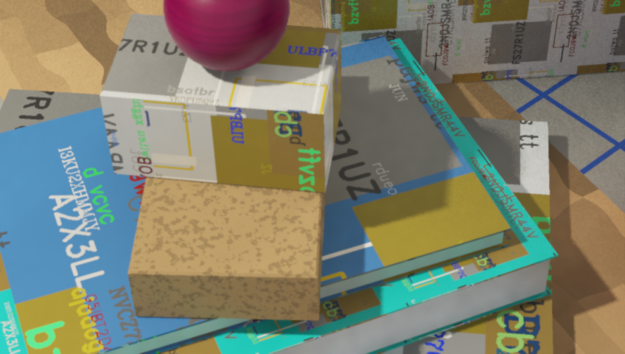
Prompt: Which is the closer of the two, the box at column 224, row 110 or the spot at column 71, row 85?
Response: The box at column 224, row 110.

Prompt: Depth to the spot at column 362, row 83, please.
Response: 53.3cm.

Prompt: how far between the box at column 224, row 110 and the spot at column 160, row 7
Response: 23.1cm.

Prompt: Depth check: is the spot at column 160, row 7 in front of the spot at column 258, row 284 from the camera's point of view? Yes or no?
Response: No.

